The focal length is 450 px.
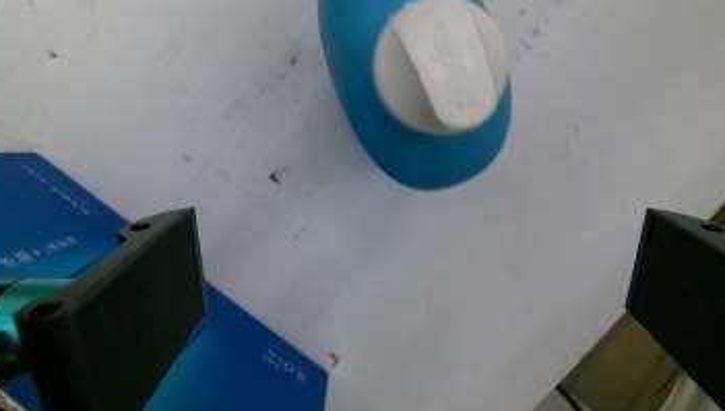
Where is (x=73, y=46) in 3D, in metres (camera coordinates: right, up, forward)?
(-0.181, 0.099, 0.284)

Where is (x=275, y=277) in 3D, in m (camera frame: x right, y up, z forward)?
(-0.060, -0.050, 0.309)

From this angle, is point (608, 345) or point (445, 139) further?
point (608, 345)

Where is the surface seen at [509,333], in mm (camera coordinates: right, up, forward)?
(106, -93, 319)

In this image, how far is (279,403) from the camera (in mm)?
253

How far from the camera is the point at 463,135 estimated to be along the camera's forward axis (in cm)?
12.4

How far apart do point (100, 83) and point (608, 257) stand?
0.361 meters

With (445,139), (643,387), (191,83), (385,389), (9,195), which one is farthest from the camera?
(643,387)

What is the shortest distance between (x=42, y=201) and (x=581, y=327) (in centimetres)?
35.6

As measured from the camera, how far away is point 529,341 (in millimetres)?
321

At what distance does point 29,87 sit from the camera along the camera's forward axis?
0.287 metres

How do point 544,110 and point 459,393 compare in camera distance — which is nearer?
point 544,110

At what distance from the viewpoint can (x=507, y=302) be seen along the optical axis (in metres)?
0.316

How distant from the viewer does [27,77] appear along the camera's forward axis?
0.937 ft

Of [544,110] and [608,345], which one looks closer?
[544,110]

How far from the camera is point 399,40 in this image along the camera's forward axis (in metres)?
0.107

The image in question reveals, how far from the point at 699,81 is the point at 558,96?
9.7 cm

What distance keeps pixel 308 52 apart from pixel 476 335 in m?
0.226

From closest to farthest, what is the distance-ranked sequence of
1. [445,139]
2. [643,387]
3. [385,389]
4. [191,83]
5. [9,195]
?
[445,139]
[9,195]
[191,83]
[385,389]
[643,387]

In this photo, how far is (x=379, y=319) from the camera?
0.315 metres

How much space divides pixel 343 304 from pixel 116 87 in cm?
20.5

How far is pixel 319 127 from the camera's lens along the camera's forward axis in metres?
0.295

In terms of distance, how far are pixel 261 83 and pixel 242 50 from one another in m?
0.023
